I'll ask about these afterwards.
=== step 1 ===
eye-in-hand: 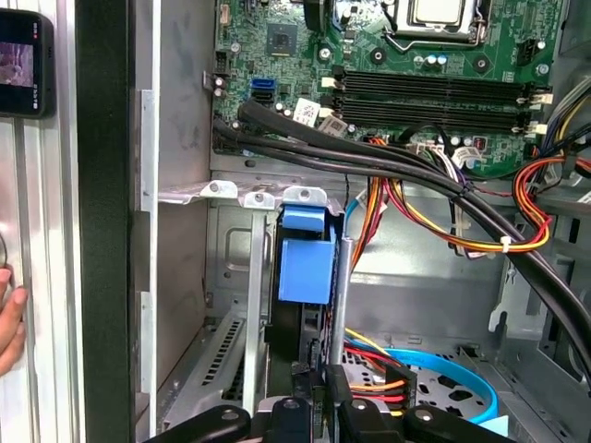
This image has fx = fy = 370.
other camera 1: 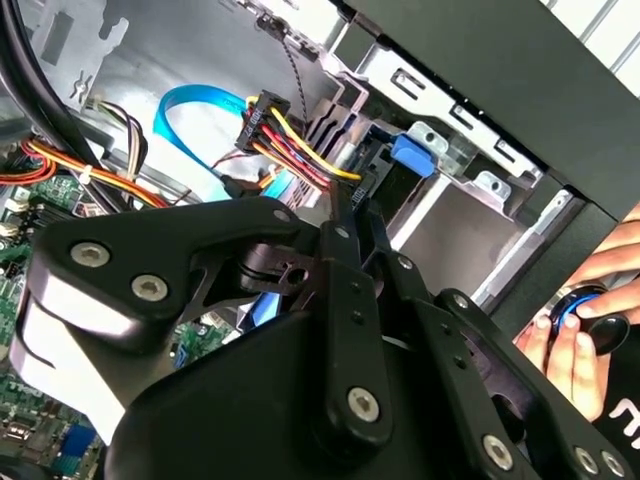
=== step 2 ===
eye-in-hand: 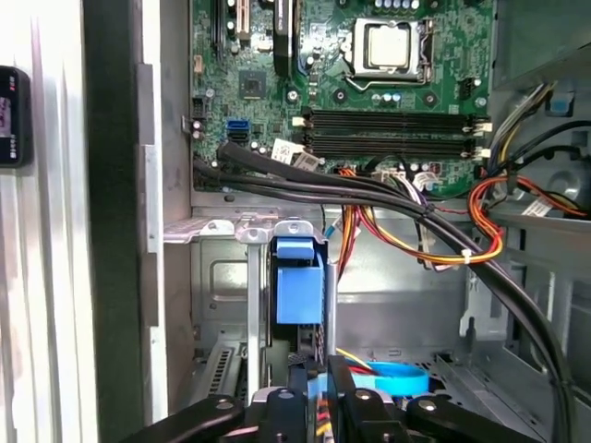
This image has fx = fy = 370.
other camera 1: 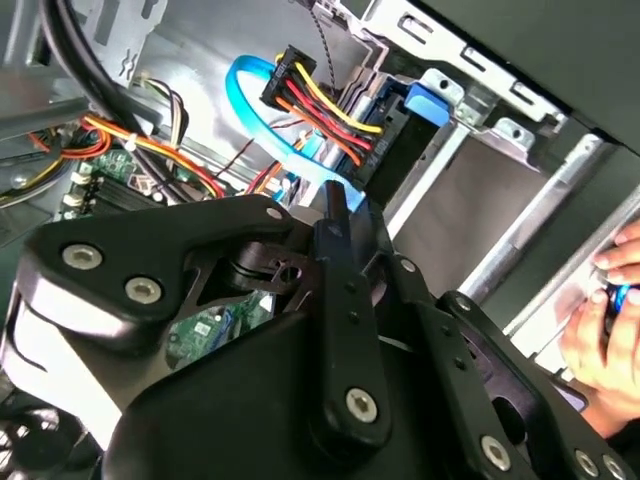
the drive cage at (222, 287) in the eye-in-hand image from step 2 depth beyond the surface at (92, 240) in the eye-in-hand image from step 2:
7 inches.
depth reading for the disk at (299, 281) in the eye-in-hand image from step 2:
7 inches.
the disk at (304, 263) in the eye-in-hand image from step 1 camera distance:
6 inches.
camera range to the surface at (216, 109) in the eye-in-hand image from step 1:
11 inches.
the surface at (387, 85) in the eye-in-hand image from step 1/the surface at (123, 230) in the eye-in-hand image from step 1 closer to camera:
The surface at (123, 230) in the eye-in-hand image from step 1.
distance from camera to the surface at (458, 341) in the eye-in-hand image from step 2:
13 inches.
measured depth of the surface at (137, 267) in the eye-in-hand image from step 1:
6 inches.
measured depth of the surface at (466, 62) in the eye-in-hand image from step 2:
12 inches.
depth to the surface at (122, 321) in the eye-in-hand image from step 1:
5 inches.
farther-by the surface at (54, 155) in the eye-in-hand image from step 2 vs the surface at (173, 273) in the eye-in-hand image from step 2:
2 inches.
